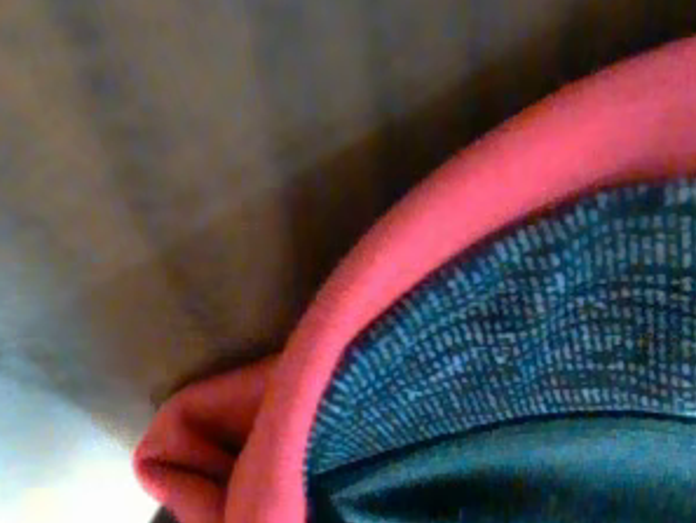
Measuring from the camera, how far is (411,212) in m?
0.063

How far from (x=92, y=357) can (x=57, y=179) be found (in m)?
0.023

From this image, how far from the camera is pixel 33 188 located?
48 mm

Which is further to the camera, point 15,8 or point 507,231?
point 507,231

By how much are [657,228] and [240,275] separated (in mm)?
37

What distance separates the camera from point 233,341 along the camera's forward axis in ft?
0.244

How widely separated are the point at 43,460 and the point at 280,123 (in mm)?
48

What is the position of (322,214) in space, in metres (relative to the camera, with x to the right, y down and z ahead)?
(-0.002, -0.004, 0.064)

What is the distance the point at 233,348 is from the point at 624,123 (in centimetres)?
4.1

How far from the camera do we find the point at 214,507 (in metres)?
0.074

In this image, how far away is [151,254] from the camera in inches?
2.31

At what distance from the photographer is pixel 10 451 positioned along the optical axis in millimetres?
74

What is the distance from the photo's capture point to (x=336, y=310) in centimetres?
6.6

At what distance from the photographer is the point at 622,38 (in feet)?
0.203

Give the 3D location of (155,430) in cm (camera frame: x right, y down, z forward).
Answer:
(-2.0, 1.8, 7.9)

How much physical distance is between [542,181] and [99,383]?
0.044 meters

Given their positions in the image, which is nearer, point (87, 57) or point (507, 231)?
point (87, 57)

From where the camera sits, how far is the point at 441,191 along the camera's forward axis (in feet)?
0.205

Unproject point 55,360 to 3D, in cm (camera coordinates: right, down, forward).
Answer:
(-2.6, 0.9, 6.5)

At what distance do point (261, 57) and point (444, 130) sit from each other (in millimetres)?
19
